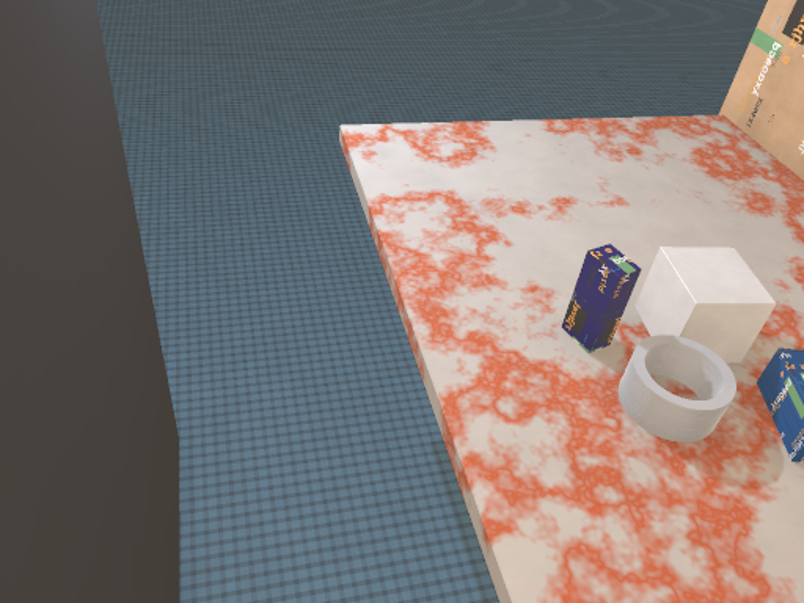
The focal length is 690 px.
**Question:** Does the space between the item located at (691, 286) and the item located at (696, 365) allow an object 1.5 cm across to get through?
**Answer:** No

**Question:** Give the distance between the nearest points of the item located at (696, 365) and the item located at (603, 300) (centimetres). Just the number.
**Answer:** 3.8

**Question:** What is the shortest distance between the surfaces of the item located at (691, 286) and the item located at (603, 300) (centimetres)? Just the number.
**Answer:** 5.3

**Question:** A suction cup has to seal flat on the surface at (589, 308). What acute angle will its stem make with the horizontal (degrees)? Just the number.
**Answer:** 0

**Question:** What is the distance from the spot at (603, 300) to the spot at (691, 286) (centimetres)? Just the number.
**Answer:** 9.2

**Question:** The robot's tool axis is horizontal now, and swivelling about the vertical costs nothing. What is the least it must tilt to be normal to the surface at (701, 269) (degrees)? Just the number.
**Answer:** 90

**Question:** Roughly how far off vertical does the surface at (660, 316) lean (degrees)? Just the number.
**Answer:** 0

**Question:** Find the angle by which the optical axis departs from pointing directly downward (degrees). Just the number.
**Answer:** 49

